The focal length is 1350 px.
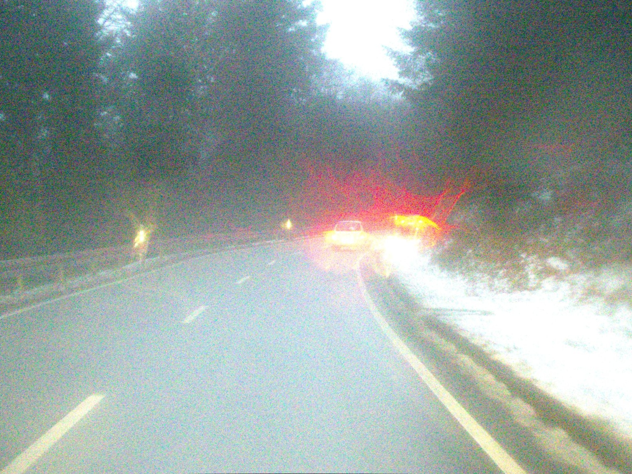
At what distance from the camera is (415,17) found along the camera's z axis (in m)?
44.7

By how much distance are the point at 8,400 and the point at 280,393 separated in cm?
237

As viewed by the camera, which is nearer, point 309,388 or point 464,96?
point 309,388

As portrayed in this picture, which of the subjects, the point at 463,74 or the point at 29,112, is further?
the point at 29,112

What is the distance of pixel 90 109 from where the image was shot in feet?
193

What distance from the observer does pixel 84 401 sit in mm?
11406

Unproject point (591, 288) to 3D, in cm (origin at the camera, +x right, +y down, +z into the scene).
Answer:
(457, 84, 2254)

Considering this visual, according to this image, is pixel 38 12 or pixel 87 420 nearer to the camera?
pixel 87 420

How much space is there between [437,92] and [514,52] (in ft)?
58.4

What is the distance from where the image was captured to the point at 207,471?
8224 mm

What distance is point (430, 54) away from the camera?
52838 millimetres

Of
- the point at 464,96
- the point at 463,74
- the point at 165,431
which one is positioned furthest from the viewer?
the point at 464,96

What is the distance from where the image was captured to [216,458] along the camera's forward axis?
8.71 m

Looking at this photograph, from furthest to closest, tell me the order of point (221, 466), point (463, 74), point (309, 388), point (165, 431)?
point (463, 74)
point (309, 388)
point (165, 431)
point (221, 466)

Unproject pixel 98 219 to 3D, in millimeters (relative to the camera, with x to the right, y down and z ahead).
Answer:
(-9021, -747, 55927)

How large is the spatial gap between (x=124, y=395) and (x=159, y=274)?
2547cm

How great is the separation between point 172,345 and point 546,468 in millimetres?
8614

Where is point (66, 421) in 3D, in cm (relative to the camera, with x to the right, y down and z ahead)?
(-187, 137, 1014)

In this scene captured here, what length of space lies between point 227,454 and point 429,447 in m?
1.40

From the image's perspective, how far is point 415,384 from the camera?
41.2 ft

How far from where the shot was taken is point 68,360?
14.5 metres

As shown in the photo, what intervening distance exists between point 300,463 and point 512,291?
727 inches

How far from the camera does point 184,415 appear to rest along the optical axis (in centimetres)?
1045
